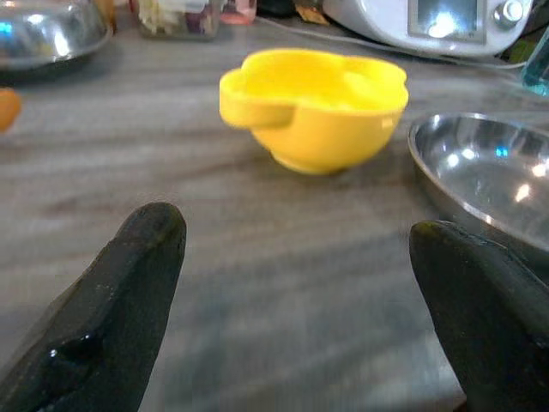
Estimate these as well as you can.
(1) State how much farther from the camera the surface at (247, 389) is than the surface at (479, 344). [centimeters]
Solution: About 4.5 centimetres.
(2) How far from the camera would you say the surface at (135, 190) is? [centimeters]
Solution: About 18.2 centimetres.
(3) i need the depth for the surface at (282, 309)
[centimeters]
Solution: About 14.1 centimetres.
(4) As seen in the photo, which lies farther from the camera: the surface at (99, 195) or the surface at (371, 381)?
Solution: The surface at (99, 195).
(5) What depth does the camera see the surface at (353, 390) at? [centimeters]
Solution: About 12.1 centimetres.
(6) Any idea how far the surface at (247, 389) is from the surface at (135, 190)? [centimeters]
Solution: About 11.5 centimetres.
